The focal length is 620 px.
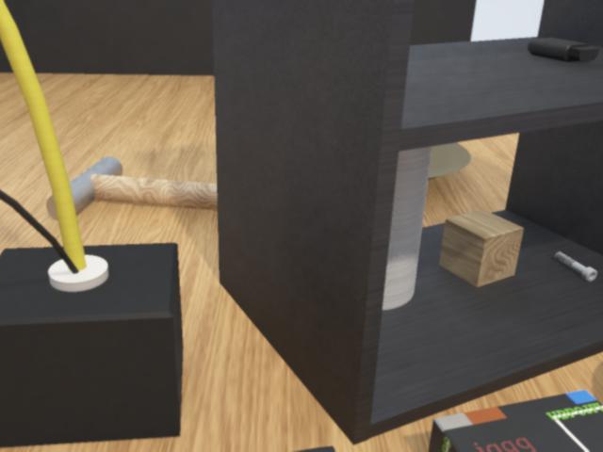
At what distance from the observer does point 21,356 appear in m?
0.278

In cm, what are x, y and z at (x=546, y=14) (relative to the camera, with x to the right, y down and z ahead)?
(19.5, -16.8, 50.6)

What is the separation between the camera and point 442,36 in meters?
1.144

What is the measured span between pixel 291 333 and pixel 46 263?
0.141 metres

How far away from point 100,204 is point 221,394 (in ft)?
0.995

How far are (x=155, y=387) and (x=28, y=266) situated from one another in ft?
0.306

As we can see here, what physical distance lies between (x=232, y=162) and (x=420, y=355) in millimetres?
165

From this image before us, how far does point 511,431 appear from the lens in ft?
0.937

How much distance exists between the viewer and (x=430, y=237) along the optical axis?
520mm

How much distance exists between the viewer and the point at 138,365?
0.950 feet

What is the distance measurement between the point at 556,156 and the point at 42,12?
0.954 metres

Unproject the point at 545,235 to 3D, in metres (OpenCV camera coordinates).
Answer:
(0.203, 0.008, 0.531)

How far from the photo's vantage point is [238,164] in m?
0.384

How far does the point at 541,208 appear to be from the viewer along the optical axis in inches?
21.46

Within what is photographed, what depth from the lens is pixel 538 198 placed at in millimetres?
546

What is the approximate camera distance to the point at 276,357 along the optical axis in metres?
0.378

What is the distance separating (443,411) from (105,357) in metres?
0.182

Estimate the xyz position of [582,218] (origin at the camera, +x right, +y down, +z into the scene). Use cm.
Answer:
(22.5, -0.6, 51.1)
